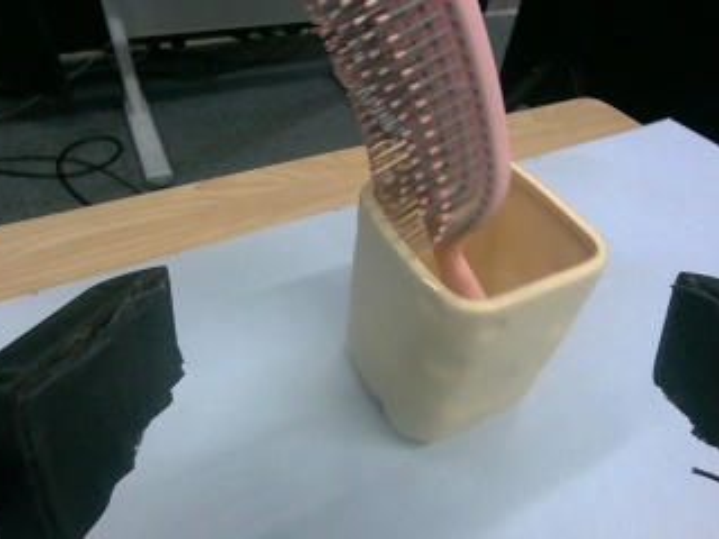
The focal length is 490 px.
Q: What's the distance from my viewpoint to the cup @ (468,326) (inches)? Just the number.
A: 6.6
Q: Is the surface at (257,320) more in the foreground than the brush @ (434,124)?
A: Nope.
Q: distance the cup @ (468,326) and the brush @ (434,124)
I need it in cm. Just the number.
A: 6.9
